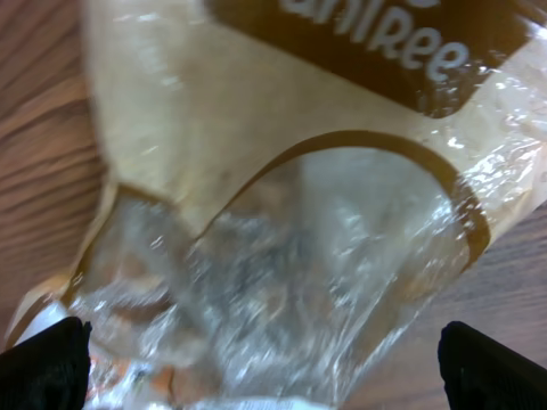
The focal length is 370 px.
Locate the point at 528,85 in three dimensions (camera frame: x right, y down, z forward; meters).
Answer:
(0.069, -0.032, 0.099)

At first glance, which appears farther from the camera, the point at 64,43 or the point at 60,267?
the point at 60,267

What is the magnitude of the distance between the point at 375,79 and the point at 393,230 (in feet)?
0.162

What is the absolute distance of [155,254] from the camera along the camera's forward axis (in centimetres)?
14.0

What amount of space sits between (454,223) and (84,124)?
13.0 cm

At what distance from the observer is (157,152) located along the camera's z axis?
0.128 meters

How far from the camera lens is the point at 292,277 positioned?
5.30 inches

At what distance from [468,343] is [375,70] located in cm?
7.3

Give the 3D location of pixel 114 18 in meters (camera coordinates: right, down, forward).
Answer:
(-0.048, -0.056, 0.110)

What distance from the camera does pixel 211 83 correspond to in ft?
0.373

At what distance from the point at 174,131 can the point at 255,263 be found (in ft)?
0.178

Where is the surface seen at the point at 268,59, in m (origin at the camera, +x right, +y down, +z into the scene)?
(-0.001, -0.042, 0.107)

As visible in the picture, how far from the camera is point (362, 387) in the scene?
0.548ft

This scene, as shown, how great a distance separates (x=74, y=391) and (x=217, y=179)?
0.073 m

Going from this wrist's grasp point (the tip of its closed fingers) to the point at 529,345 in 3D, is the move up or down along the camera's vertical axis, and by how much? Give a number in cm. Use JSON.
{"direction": "down", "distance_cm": 1.9}

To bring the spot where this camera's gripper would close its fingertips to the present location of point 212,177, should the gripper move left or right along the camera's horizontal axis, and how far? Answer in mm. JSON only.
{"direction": "left", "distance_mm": 21}

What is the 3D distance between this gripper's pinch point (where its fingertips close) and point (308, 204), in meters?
0.046

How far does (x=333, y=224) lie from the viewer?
0.409 ft

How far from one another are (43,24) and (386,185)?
119mm

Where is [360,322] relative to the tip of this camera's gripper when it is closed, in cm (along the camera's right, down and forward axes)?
(3.3, 1.0, 4.4)

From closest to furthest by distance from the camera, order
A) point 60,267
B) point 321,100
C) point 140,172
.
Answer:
point 321,100 → point 140,172 → point 60,267

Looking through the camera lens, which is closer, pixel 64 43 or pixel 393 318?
pixel 64 43

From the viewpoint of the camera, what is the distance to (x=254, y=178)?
0.412ft

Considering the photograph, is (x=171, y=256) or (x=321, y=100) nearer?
(x=321, y=100)

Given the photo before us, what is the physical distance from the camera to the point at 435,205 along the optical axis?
0.390 ft

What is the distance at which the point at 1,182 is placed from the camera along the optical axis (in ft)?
0.483

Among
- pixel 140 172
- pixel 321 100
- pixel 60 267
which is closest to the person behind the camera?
pixel 321 100
